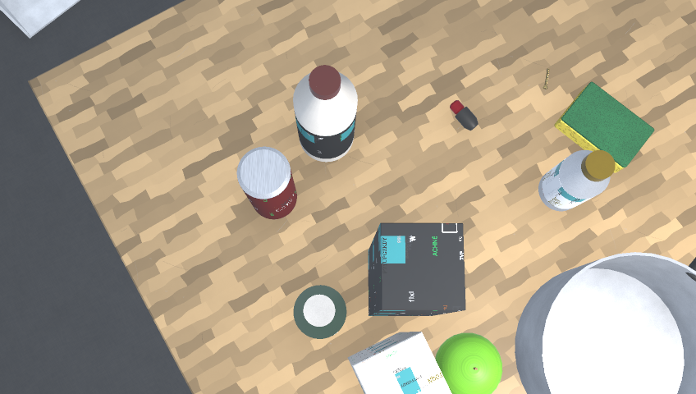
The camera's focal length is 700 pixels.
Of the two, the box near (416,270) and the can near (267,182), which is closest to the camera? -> the box
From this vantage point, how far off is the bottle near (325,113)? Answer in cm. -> around 68.0 cm
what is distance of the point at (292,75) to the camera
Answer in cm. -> around 84.4 cm
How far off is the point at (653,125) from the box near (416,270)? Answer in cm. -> around 42.6 cm
